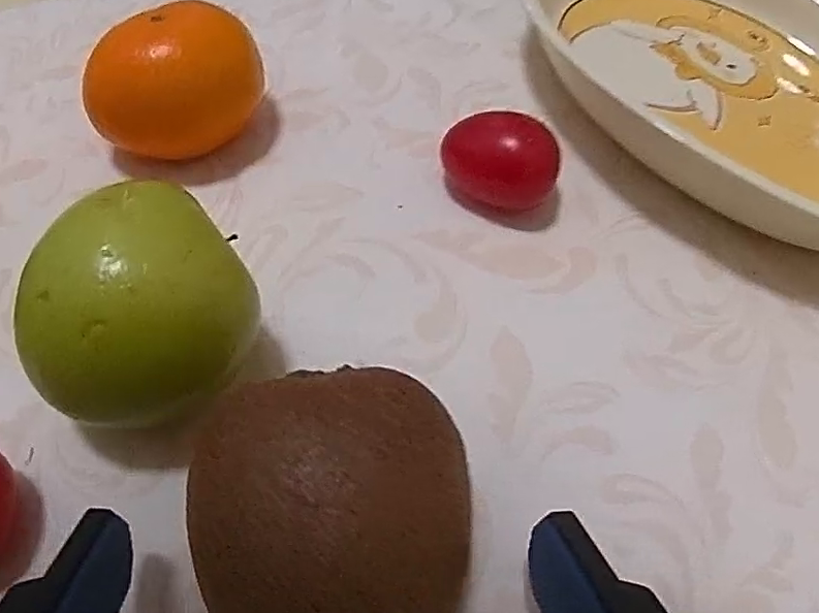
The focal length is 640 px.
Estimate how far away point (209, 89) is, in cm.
16.9
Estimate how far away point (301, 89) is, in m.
0.21
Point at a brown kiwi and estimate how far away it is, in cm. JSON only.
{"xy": [327, 488], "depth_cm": 9.9}
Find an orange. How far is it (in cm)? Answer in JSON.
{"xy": [172, 83], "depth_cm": 16.5}
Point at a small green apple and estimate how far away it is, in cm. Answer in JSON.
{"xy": [138, 311], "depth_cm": 11.5}
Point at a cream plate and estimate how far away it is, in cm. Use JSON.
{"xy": [741, 88], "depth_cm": 20.5}
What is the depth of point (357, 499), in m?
0.10
